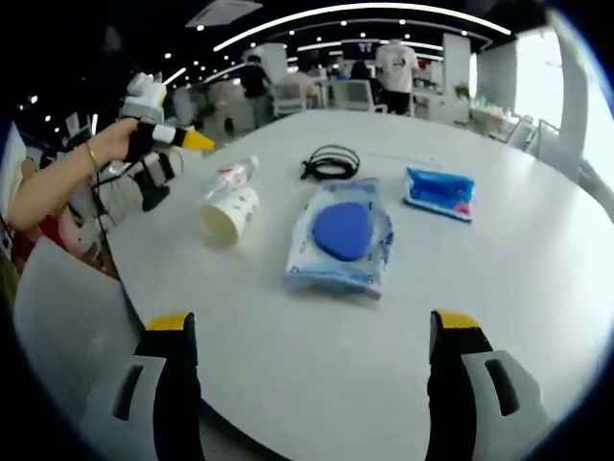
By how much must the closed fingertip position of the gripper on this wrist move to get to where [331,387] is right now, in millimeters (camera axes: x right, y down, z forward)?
(6, 81, 6)

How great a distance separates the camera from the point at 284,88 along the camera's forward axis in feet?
8.302

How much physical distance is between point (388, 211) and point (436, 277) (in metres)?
0.129

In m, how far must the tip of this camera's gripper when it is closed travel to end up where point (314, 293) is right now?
0.085

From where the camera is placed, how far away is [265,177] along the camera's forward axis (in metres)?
0.429

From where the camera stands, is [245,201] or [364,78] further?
[364,78]

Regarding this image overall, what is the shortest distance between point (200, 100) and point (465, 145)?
523.7cm

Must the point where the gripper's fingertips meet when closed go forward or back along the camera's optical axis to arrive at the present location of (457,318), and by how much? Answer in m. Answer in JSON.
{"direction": "back", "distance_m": 0.054}

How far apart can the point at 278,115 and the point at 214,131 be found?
2.305m

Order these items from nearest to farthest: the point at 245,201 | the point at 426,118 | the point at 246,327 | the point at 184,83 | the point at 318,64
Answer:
the point at 246,327
the point at 245,201
the point at 426,118
the point at 318,64
the point at 184,83

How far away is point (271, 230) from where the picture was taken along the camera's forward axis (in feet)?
0.963

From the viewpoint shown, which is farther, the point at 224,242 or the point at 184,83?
the point at 184,83

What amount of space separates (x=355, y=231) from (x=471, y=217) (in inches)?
8.19

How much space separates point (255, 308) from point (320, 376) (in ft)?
0.327

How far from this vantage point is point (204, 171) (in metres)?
0.526

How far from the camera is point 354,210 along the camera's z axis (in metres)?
0.289

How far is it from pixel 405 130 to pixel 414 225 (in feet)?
1.808

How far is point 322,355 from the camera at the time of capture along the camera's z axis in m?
0.158

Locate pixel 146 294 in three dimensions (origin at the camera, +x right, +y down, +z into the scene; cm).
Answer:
(-24.5, 10.0, 21.8)

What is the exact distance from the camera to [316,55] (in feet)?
8.145

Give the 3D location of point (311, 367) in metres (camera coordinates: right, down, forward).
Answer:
(0.000, 0.124, 0.150)

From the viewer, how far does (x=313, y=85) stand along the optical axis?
2.664m

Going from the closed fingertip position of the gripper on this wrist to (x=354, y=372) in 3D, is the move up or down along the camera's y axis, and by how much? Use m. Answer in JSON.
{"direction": "down", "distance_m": 0.071}

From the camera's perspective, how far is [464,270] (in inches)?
7.78

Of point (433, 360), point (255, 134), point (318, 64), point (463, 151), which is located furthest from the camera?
point (318, 64)

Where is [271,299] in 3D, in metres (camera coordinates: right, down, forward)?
(-0.042, 0.078, 0.210)

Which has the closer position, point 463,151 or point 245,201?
point 245,201
